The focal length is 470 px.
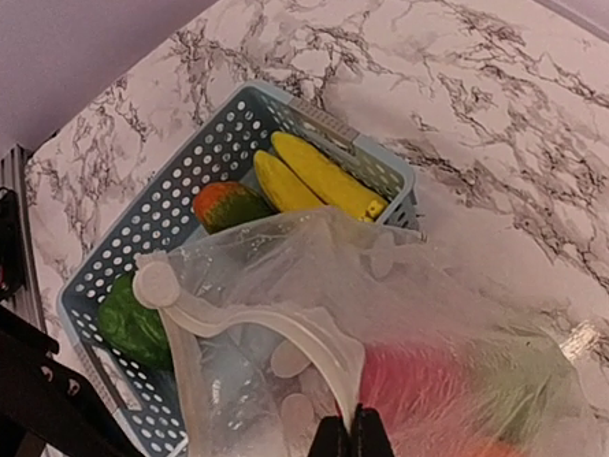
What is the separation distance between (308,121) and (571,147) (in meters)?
0.24

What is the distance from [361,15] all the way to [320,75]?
10.6cm

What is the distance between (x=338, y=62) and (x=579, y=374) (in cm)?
41.0

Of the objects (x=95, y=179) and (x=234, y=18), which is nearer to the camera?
(x=95, y=179)

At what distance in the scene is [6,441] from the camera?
0.14 m

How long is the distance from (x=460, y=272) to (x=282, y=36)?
0.39m

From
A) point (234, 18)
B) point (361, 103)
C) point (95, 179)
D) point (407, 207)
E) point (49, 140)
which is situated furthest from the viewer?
point (49, 140)

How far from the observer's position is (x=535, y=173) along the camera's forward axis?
0.37 meters

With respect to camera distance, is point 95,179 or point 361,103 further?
point 95,179

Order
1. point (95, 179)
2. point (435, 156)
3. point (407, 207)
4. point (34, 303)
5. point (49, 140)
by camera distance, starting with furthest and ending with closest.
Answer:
1. point (49, 140)
2. point (95, 179)
3. point (34, 303)
4. point (435, 156)
5. point (407, 207)

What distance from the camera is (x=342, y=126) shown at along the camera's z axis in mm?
366

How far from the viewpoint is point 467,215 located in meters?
0.39

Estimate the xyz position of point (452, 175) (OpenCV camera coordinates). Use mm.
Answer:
(132, -46, 405)

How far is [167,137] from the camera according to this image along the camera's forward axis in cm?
57.9

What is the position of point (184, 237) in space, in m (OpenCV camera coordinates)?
(-0.126, 0.010, 0.482)

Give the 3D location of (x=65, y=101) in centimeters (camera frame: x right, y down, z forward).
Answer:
(-42.6, -21.5, 74.0)

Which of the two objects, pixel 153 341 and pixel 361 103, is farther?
pixel 361 103

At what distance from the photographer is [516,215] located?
366mm

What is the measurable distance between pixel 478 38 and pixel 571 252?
259 millimetres

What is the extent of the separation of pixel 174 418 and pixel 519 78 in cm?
45.5

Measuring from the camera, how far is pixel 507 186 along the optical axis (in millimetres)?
380

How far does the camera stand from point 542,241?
1.143ft

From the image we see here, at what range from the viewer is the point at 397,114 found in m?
0.46
